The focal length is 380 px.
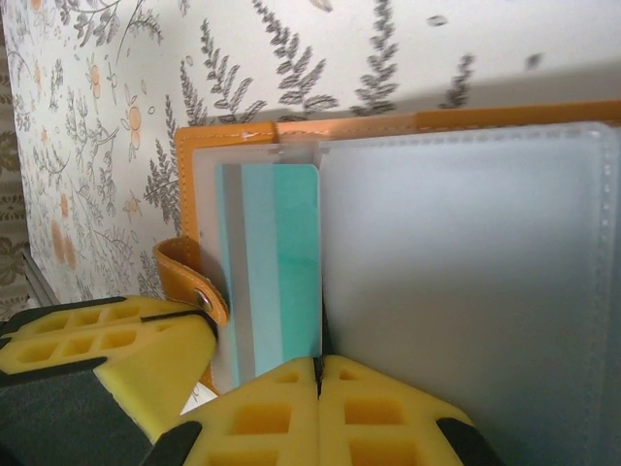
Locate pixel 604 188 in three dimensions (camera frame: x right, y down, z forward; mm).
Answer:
(40, -6, 51)

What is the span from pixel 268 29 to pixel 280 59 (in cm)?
1.0

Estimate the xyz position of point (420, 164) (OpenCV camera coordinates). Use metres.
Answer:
(0.019, -0.012, 0.068)

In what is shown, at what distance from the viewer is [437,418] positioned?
2.47 inches

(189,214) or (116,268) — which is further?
(116,268)

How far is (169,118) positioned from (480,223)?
13.4 centimetres

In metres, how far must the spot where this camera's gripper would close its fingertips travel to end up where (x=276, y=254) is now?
0.032

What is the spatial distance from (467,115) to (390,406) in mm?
57

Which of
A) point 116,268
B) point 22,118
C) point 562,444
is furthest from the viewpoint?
point 22,118

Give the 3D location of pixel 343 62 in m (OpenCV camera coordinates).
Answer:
(0.007, -0.040, 0.090)

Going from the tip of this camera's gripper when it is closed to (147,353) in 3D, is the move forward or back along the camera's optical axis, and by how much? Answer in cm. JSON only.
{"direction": "forward", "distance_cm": 2.4}

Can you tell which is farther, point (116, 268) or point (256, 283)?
point (116, 268)

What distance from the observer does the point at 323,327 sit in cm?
9.3

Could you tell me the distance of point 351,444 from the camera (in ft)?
0.188

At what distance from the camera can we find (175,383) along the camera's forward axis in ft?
0.410

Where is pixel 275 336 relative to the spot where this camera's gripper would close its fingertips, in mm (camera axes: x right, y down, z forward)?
(-12, -7, 12)

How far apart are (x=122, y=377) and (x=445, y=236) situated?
100 mm

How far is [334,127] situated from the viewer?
92 mm

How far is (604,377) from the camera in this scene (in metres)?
0.054

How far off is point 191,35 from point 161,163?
56 millimetres

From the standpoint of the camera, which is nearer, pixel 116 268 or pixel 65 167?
pixel 116 268

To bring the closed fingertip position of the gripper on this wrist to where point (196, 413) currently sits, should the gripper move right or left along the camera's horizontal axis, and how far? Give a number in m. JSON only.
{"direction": "left", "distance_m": 0.022}

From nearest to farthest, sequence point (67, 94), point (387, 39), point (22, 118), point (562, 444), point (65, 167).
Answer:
point (562, 444) → point (387, 39) → point (67, 94) → point (65, 167) → point (22, 118)

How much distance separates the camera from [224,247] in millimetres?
120

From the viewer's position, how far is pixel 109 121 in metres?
0.204

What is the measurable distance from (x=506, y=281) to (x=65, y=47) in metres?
0.290

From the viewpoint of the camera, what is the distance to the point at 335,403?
0.068 meters
